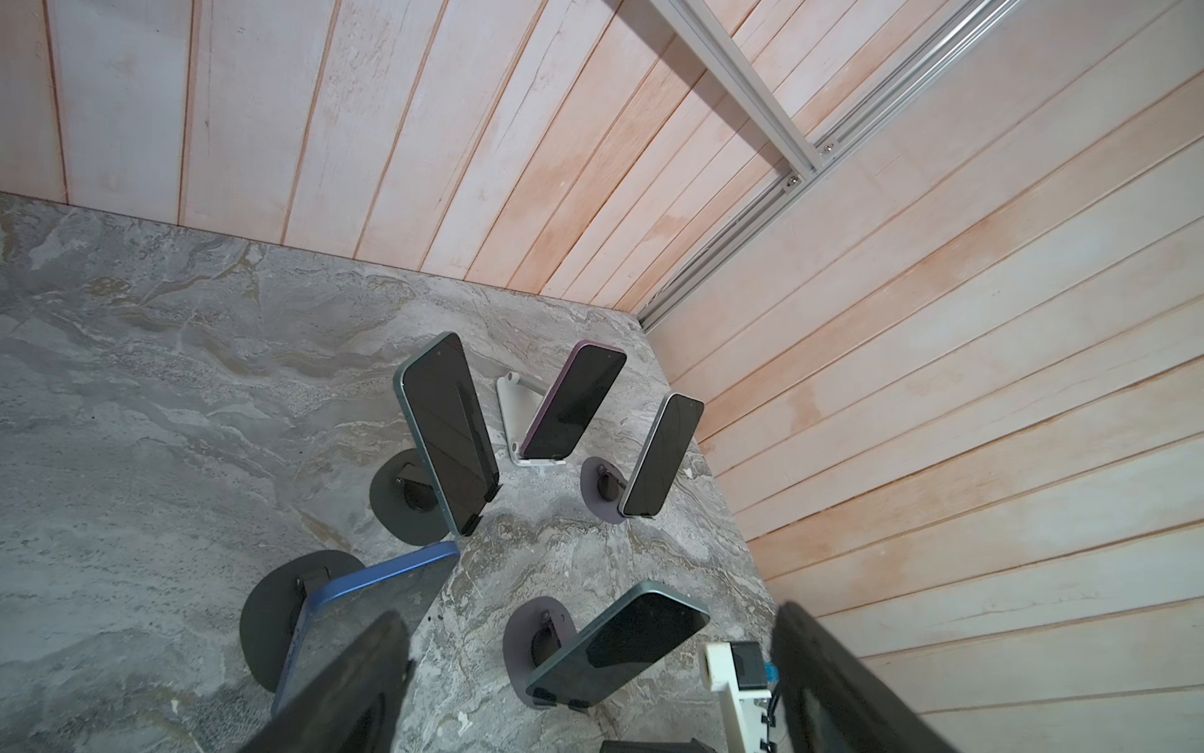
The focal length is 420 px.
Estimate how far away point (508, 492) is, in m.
0.456
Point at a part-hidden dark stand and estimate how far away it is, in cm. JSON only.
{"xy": [541, 629], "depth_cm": 40.5}
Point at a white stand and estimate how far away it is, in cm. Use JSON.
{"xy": [520, 393], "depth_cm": 52.3}
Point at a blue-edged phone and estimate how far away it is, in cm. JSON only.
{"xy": [399, 584], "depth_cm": 20.3}
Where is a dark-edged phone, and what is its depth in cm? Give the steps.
Location: (596, 362)
Edge pixels: (538, 458), (605, 345)
Span in the image = √((605 − 538)² + (458 − 345)²) = 131 px
True span ≈ 14.6 cm
Depth = focal length × true span / span in the image = 420 × 14.6 / 131 = 46.8 cm
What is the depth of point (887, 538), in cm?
63.7
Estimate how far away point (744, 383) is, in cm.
77.9
